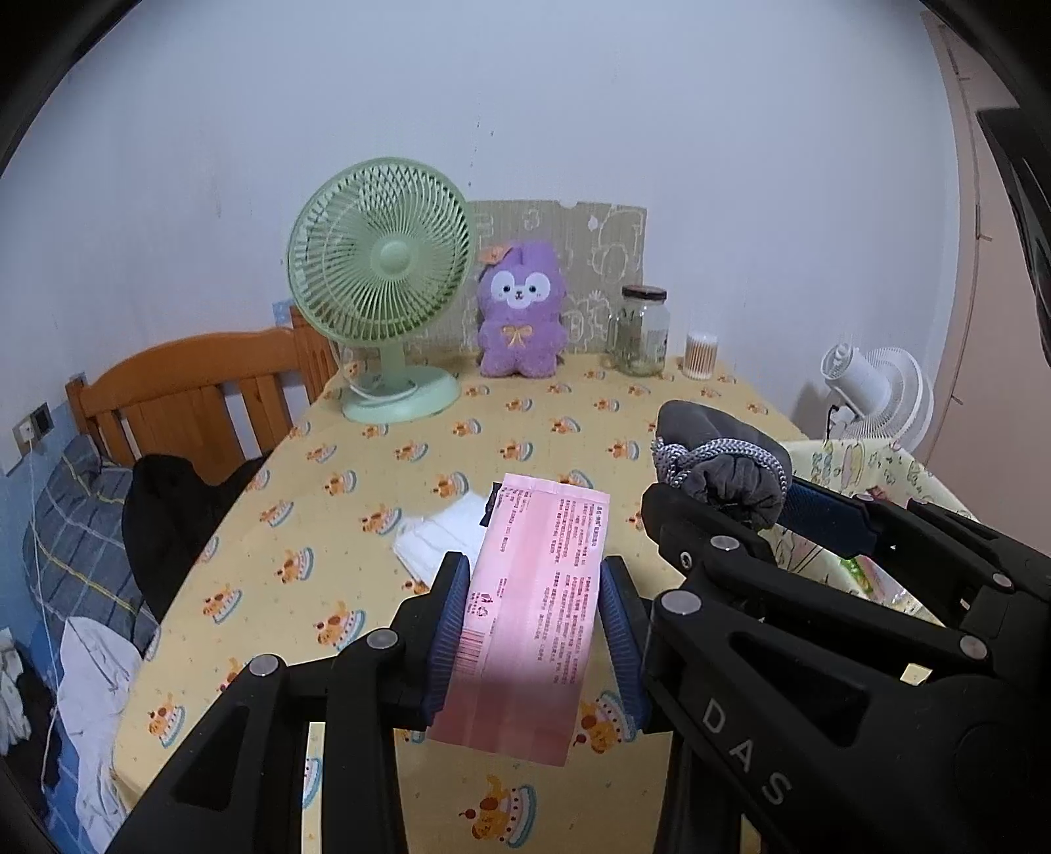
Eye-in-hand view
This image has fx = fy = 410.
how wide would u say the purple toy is Approximately 0.124m
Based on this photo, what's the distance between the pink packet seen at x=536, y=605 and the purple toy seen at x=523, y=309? Approximately 0.531m
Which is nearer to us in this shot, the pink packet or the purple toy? The pink packet
